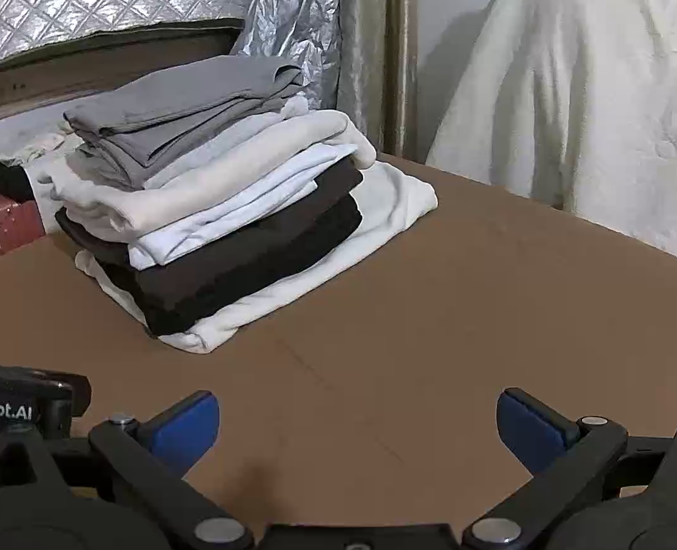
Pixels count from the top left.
Behind the spot at (429, 262), at a greater camera distance, sits the cream cover at (616, 104), by 6.6 in.
Measured from the camera, the farther of the spot at (637, 278) and the spot at (413, 352) is the spot at (637, 278).
The distance of the cream cover at (616, 104) from the spot at (413, 112) is about 29.5 in.
The spot at (380, 54) has a depth from the camera of 54.5 in.
